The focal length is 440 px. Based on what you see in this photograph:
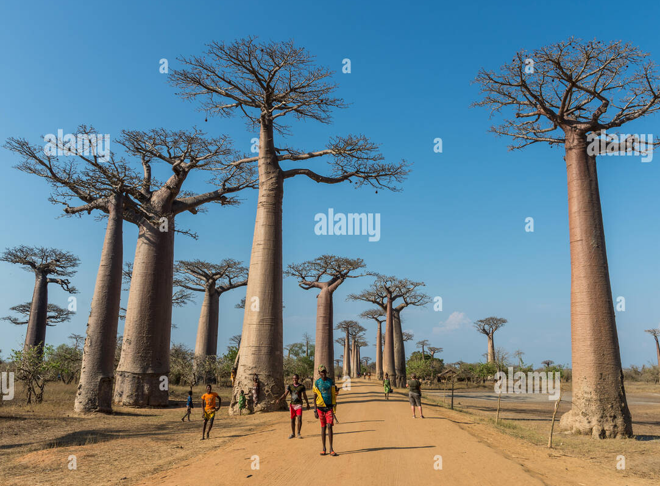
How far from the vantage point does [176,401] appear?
1805 centimetres

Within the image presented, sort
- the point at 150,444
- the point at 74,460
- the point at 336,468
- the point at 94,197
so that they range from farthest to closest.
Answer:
1. the point at 94,197
2. the point at 150,444
3. the point at 74,460
4. the point at 336,468

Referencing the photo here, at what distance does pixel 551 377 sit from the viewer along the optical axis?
41.0 meters

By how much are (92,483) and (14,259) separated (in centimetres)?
2822

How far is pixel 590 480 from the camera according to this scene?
226 inches

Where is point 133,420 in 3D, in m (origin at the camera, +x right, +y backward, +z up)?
(-5.62, -12.70, -5.10)

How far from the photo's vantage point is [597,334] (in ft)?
34.6

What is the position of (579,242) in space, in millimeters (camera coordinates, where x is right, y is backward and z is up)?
(6616, -11365, 10)

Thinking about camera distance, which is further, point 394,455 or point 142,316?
point 142,316

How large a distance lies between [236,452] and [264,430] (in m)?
2.98

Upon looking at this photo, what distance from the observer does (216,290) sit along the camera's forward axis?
102ft

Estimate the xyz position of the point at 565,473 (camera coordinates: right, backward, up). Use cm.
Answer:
(343, -618, -336)

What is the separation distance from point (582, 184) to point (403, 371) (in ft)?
90.9

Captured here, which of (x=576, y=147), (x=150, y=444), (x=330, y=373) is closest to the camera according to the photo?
(x=150, y=444)

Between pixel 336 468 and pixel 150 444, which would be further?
pixel 150 444

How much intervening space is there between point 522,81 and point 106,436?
44.9ft

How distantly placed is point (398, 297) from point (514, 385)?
13.4 metres

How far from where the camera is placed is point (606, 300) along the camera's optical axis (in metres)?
10.7

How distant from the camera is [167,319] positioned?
16407 mm

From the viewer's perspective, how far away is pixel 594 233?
11.3 m

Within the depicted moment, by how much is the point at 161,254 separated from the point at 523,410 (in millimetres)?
17499

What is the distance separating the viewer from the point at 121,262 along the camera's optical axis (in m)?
14.5

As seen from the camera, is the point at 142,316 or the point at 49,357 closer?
the point at 142,316
